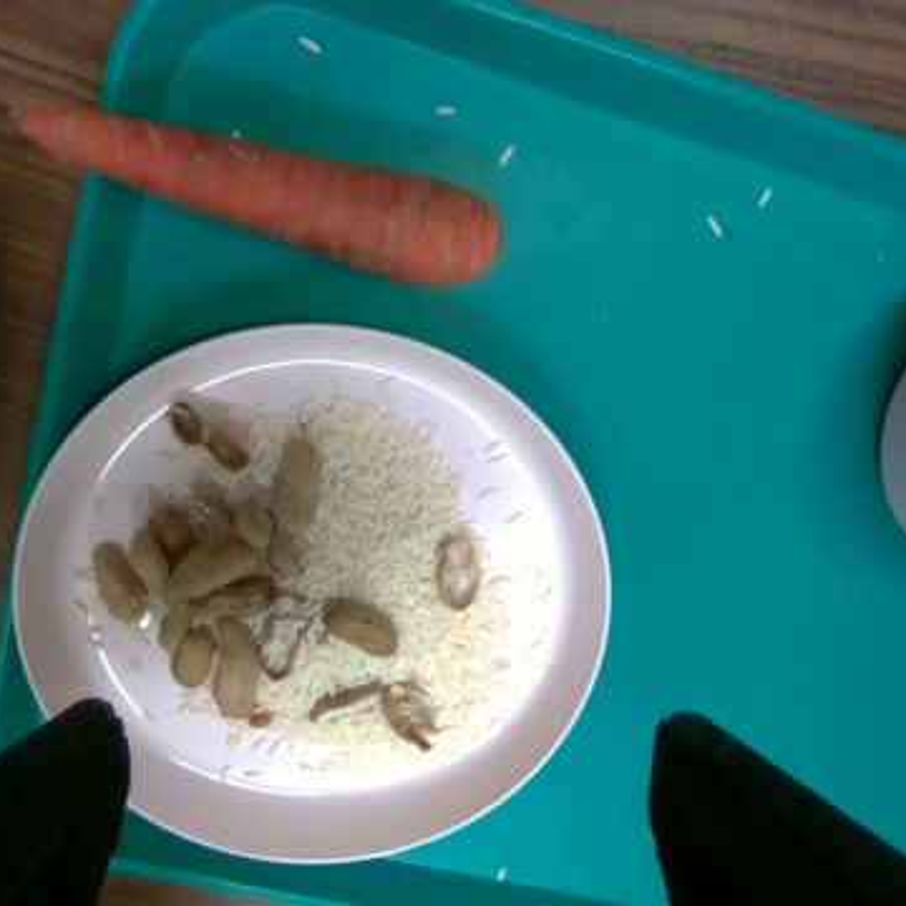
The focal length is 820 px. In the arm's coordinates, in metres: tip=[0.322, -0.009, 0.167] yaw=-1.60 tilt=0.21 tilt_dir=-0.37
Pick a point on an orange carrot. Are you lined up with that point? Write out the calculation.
Orange carrot: at (393, 222)
Where the gripper would land: (352, 427)
Offset right in the picture ~ 0.010 m
Offset up in the picture ~ 0.060 m
Picture right, in the arm's axes = (cos(yaw), sin(yaw)) = (cos(-1.60), sin(-1.60)) = (-0.029, -1.000)
Picture up, in the arm's axes = (-sin(yaw), cos(yaw)) = (1.000, -0.029)
Move = offset right * picture right + offset up * picture up = 0.010 * (-0.029, -1.000) + 0.060 * (1.000, -0.029) = (0.060, -0.012) m
New position = tip + move = (0.322, -0.009) + (0.060, -0.012) = (0.382, -0.021) m
Distance to move = sqrt(0.060**2 + (-0.012)**2) = 0.061 m
Lined up (within 0.02 m)? 0.061 >= 0.02, so no
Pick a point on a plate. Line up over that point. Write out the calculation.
Plate: at (242, 791)
Where the gripper would land: (352, 427)
Offset right in the picture ~ -0.038 m
Offset up in the picture ~ -0.133 m
Picture right, in the arm's axes = (cos(yaw), sin(yaw)) = (cos(-1.60), sin(-1.60)) = (-0.029, -1.000)
Picture up, in the arm's axes = (-sin(yaw), cos(yaw)) = (1.000, -0.029)
Move = offset right * picture right + offset up * picture up = -0.038 * (-0.029, -1.000) + (-0.133) * (1.000, -0.029) = (-0.132, 0.042) m
New position = tip + move = (0.322, -0.009) + (-0.132, 0.042) = (0.190, 0.033) m
Distance to move = sqrt((-0.132)**2 + 0.042**2) = 0.139 m
Already lined up (within 0.02 m)? 0.139 >= 0.02, so no
